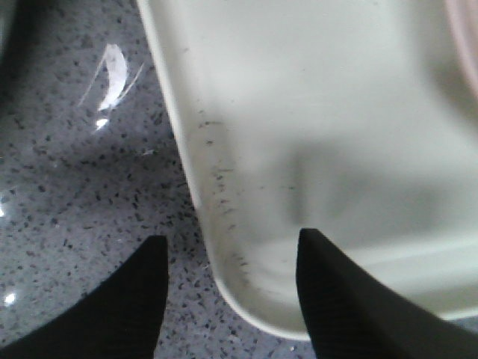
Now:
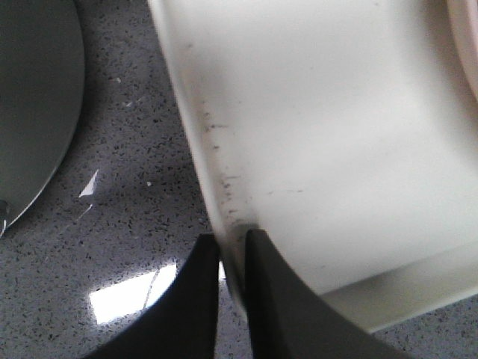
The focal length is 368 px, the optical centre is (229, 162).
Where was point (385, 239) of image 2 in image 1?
out of view
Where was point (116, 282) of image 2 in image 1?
hidden
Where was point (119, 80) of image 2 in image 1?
out of view
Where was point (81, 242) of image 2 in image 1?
[54, 221]
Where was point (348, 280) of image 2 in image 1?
out of view
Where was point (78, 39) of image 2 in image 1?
out of view
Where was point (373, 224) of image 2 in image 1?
out of view
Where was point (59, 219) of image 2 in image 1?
[15, 180]
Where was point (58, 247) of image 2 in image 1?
[19, 224]
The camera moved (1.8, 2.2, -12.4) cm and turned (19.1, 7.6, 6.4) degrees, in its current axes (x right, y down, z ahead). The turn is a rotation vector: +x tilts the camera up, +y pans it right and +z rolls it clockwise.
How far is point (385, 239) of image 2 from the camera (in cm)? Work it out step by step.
Same point in image 1: out of view, so can't triangulate
Estimated depth ~ 13.7 cm
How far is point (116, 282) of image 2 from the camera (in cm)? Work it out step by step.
Same point in image 1: hidden, so can't triangulate
Estimated depth ~ 23.9 cm
